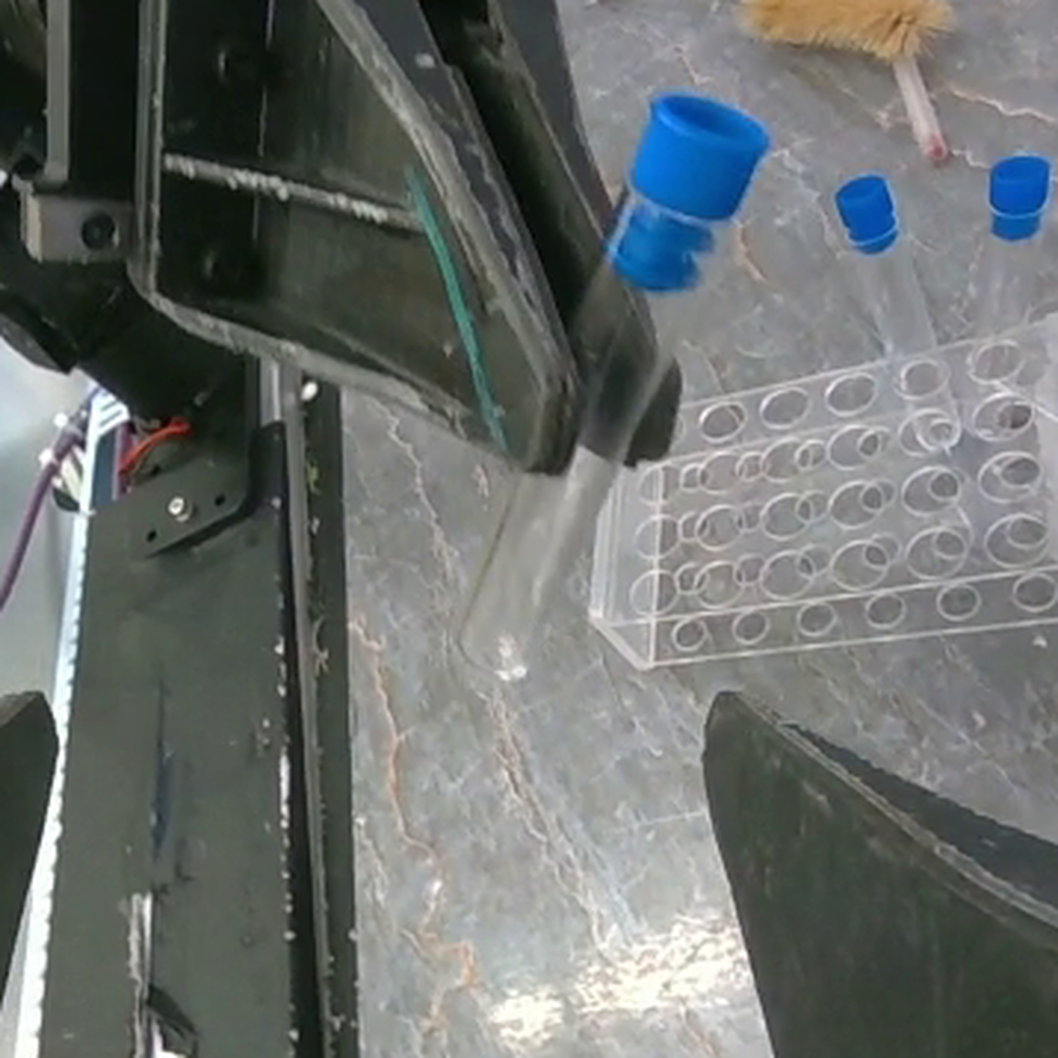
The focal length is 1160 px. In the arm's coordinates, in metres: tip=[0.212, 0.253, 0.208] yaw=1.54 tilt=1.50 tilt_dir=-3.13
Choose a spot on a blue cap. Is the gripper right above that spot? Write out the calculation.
Blue cap: at (1021, 181)
Spot straight below the gripper: (800, 1037)
Offset right in the picture ≈ 0.110 m
Offset up in the picture ≈ 0.157 m
Picture right, in the arm's axes = (cos(yaw), sin(yaw)) = (cos(1.54), sin(1.54)) = (0.031, 1.000)
Picture up, in the arm's axes = (-sin(yaw), cos(yaw)) = (-1.000, 0.031)
Move = offset right × picture right + offset up × picture up = 0.110 × (0.031, 1.000) + 0.157 × (-1.000, 0.031) = (-0.154, 0.115) m
Target = tip + move = (0.212, 0.253) + (-0.154, 0.115) = (0.058, 0.368) m
Length of the move = √((-0.154)² + 0.115²) = 0.192 m
Lined up (within 0.02 m)? 0.192 ≥ 0.02, so no
